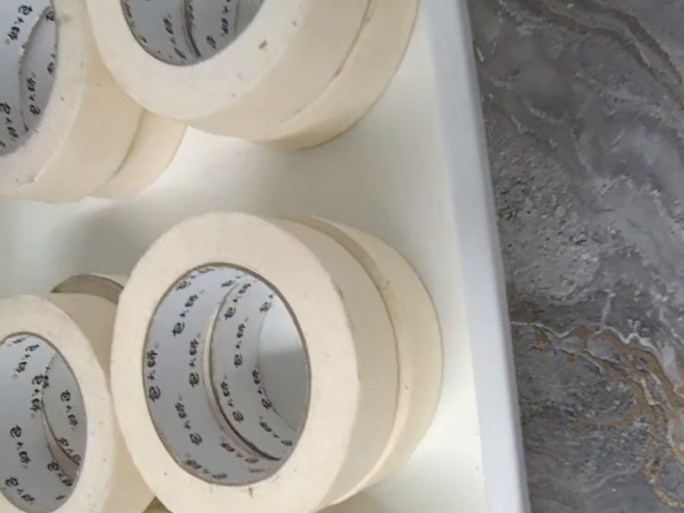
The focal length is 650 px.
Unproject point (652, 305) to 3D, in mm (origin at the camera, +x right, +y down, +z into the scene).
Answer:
(115, 19, 242)

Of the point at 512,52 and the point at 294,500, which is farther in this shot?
the point at 512,52

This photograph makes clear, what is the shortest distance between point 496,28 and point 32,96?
209 millimetres

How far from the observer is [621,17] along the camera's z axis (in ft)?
0.845

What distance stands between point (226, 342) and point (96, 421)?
66 mm

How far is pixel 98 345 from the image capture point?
27.0 centimetres

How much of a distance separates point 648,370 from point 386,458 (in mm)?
103

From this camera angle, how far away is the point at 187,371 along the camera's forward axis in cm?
25.2

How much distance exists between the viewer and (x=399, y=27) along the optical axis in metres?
0.249

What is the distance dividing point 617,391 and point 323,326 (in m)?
0.121

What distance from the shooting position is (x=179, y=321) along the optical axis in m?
0.247

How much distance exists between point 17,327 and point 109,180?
0.075 metres

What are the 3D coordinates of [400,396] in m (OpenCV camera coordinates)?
(0.020, 0.047, 0.222)

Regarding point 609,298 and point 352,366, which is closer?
point 352,366

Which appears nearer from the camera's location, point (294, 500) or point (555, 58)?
point (294, 500)

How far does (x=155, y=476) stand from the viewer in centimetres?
23.9

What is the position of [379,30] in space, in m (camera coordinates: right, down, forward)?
(0.013, -0.072, 0.241)

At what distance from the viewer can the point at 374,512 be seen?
0.262 meters

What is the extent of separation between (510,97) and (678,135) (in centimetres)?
6.4

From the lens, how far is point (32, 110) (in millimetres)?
308

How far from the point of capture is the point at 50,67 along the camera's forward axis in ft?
1.014
